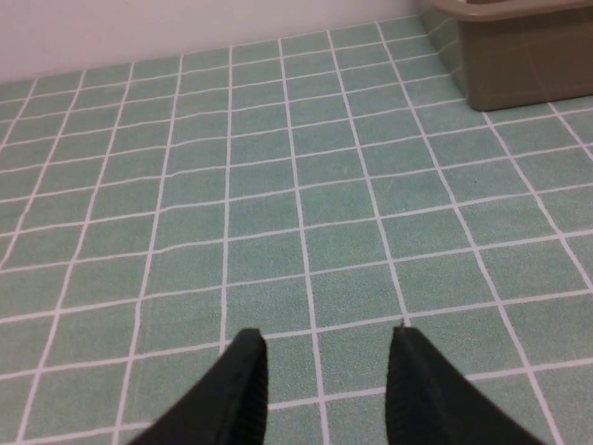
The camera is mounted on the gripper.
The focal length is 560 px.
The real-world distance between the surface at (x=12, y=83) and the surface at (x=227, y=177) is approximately 29 cm.
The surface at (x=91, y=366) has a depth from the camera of 28 cm.
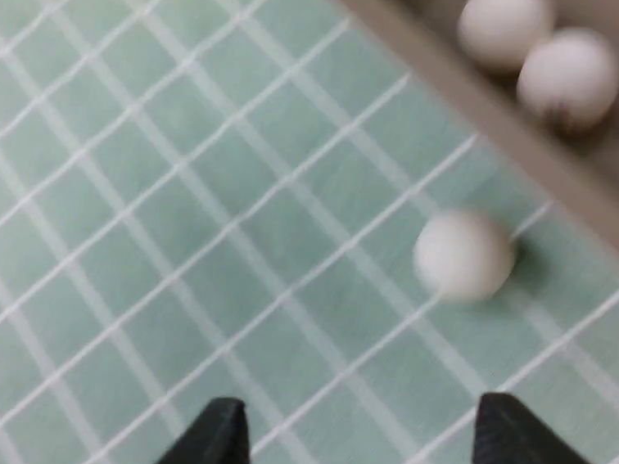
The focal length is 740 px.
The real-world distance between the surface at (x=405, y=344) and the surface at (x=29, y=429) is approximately 19 cm.
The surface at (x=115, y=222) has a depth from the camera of 40 cm.
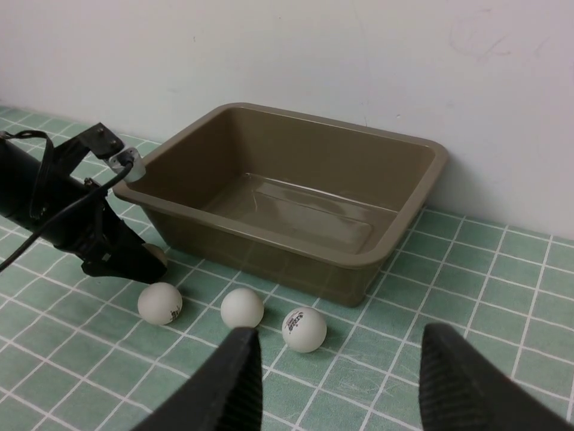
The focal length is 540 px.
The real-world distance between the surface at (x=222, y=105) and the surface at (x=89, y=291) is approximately 30 cm.
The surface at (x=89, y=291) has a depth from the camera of 60 cm.
